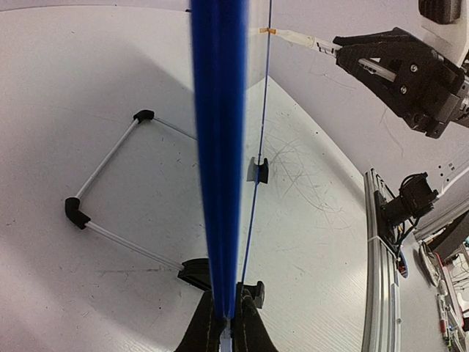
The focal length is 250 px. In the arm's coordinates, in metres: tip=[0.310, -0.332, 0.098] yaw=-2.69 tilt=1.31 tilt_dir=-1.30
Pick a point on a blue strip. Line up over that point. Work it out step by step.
Blue strip: pixel (222, 109)
Spot straight below the gripper: (150, 325)
Error right in the image ≈ -0.047 m, after correcting for the viewing angle (in raw pixels, the point is right of the landing spot)
Error up in the image ≈ 0.001 m
Image right, in the arm's axes = (cos(yaw), sin(yaw)) = (cos(-2.69), sin(-2.69)) = (-0.900, -0.436)
Image up, in the arm's axes = (-sin(yaw), cos(yaw)) = (0.436, -0.900)
Move = error right · image right + error up · image up = -0.047 · (-0.900, -0.436) + 0.001 · (0.436, -0.900) = (0.043, 0.020) m
Goal = tip + move = (0.310, -0.332) + (0.043, 0.020) = (0.353, -0.312) m
Length of the move = √(0.043² + 0.020²) = 0.047 m
Already lined up (within 0.02 m)? 0.047 ≥ 0.02, so no
